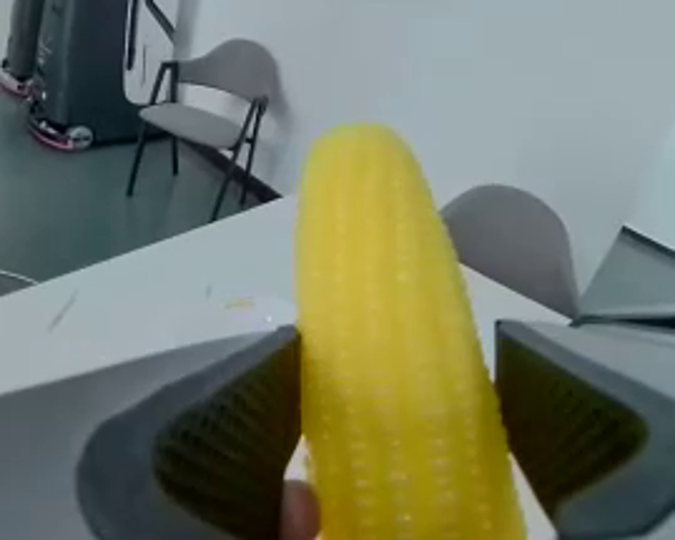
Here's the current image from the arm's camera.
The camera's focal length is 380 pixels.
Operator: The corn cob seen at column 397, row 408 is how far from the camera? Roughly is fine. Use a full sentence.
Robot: Looking through the camera, the corn cob seen at column 397, row 408 is about 0.1 meters away.
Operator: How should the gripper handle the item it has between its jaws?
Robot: Grip it firmly but gently around its sides so it doesn't slip or get crushed.
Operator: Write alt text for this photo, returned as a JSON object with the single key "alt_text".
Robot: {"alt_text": "A yellow corn cob between the jaws of a gripper over a white table, with grey chairs behind"}
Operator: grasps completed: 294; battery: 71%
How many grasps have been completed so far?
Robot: 294 grasps
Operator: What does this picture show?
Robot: A yellow corn cob is held upright between two dark gripper jaws above a white table, with grey chairs and a pale wall in the background.
